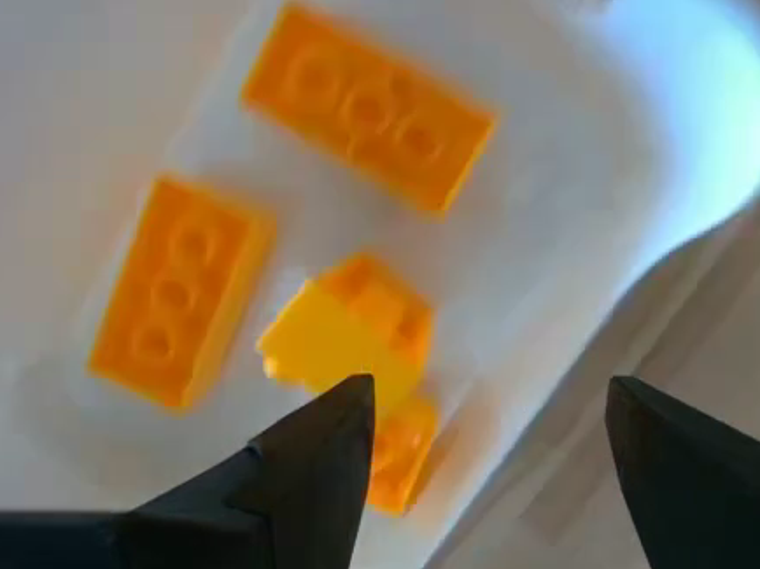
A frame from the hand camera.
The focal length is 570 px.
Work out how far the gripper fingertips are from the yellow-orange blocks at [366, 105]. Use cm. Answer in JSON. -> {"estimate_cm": 9.6}
